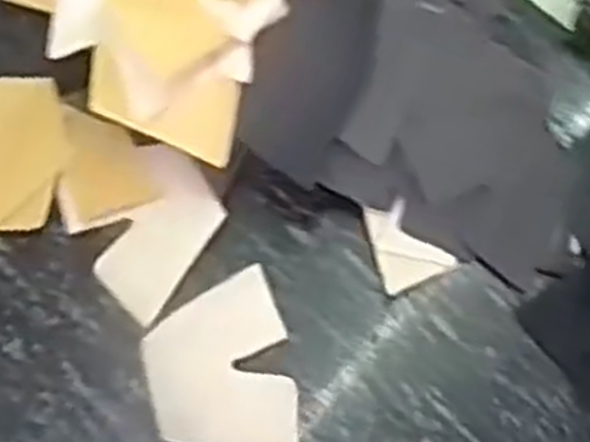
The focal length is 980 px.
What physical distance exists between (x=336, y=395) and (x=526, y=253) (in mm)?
100

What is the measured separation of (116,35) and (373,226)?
0.131 metres

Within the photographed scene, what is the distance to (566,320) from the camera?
15.41 inches

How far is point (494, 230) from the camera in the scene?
0.412m

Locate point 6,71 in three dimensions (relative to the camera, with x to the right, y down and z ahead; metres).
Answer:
(-0.129, -0.068, 0.464)

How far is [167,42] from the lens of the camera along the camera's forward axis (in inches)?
15.88

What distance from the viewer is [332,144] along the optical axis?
41.2cm

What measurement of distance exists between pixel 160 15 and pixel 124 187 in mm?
73

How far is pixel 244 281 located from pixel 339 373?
0.182ft

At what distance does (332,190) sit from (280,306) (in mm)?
53

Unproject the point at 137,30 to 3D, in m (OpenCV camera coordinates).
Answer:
(-0.063, -0.077, 0.410)

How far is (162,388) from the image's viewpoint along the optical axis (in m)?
0.399

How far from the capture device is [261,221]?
42.5 cm

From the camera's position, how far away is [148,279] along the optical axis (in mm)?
414

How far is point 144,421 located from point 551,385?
0.164 meters

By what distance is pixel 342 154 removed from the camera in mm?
413

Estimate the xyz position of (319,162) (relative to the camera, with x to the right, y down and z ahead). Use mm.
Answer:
(10, -24, 412)

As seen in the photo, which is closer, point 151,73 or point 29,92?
point 151,73

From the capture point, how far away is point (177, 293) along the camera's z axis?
0.413 meters
